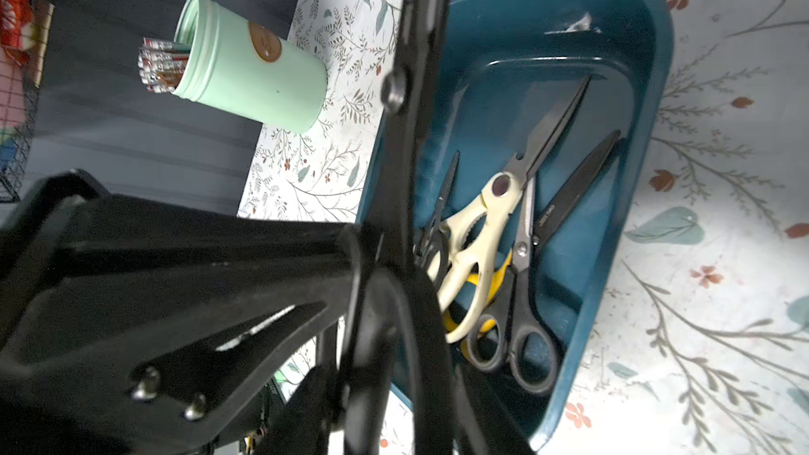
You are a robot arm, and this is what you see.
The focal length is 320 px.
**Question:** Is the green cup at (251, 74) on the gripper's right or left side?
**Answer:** left

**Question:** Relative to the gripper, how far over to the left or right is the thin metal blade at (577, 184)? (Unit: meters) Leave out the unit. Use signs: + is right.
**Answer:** 0.113

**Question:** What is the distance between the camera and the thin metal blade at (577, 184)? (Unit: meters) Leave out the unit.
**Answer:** 0.200

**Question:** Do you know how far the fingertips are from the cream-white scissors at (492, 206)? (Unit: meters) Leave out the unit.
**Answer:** 0.160

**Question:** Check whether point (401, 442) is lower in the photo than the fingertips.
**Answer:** yes

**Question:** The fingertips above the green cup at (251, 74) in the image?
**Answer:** no

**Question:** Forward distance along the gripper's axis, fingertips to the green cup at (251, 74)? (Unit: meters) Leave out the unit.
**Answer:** 0.318

